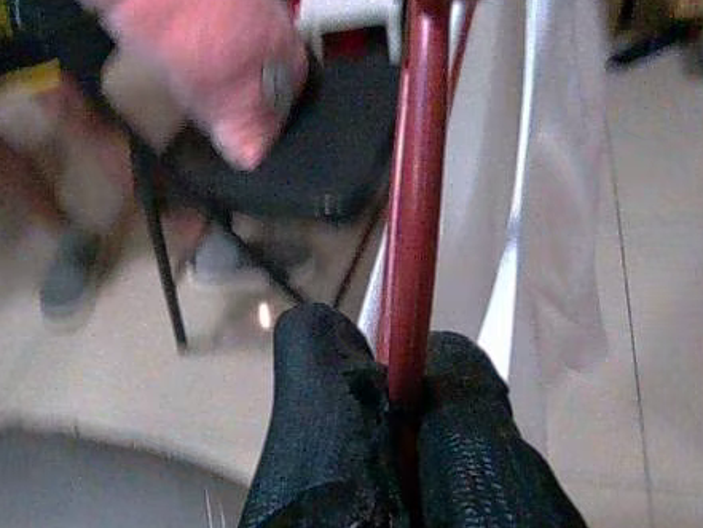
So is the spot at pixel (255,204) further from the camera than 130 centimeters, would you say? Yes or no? No
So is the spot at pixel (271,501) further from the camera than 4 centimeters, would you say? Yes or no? Yes
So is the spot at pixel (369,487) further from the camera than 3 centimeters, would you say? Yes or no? Yes
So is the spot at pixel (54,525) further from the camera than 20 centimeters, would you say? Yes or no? Yes
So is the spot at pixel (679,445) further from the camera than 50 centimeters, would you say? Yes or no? Yes
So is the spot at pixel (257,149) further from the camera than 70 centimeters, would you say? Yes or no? Yes
